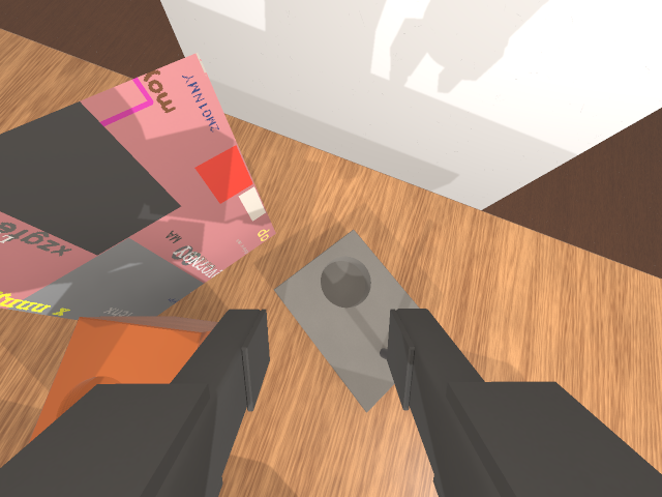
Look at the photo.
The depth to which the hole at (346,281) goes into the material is 0.6 inches.
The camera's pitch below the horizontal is 73 degrees.
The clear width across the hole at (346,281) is 1.3 inches.
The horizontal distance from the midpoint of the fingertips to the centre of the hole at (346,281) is 1.4 inches.
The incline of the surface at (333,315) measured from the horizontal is 0 degrees.
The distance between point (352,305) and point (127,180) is 5.4 inches.
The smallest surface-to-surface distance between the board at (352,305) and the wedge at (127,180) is 1.3 inches.
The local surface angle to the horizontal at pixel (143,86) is 78 degrees.
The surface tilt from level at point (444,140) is 90 degrees.
